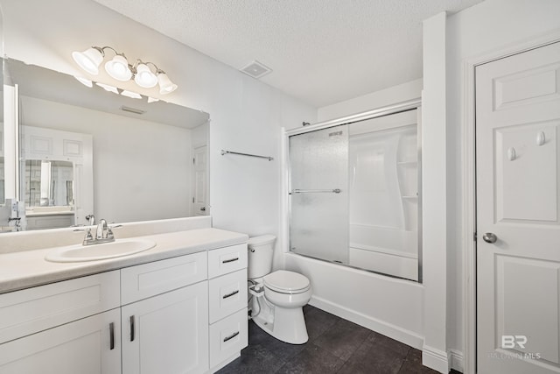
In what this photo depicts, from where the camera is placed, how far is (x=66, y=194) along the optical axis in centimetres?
131

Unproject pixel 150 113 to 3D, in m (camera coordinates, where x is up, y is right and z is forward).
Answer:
(0.54, -0.95, 1.62)

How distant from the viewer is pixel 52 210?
127 cm

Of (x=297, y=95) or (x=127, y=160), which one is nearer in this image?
(x=127, y=160)

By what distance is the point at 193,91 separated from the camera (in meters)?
1.85

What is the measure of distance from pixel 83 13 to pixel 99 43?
0.53 feet

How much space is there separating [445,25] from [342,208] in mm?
1597

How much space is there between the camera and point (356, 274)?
198 centimetres

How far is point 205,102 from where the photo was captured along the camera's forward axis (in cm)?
191

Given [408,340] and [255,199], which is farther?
[255,199]

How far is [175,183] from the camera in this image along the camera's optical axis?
5.73 ft

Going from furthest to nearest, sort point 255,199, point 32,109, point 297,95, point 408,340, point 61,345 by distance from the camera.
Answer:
point 297,95 > point 255,199 > point 408,340 > point 32,109 > point 61,345

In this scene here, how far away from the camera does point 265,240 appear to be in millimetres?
2068

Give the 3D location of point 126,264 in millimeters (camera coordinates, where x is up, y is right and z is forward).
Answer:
(-361, -720, 1043)

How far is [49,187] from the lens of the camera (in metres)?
1.26

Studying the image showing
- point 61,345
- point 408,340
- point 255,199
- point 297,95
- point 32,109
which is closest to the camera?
point 61,345

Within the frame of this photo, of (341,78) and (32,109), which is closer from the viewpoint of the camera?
(32,109)

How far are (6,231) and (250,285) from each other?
1570mm

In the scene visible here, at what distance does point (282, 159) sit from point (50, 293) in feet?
6.90

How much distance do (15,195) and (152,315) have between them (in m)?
0.96

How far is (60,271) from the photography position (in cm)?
89

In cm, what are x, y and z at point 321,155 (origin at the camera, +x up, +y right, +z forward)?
(35, 46, 244)

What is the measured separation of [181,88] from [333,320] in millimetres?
2388
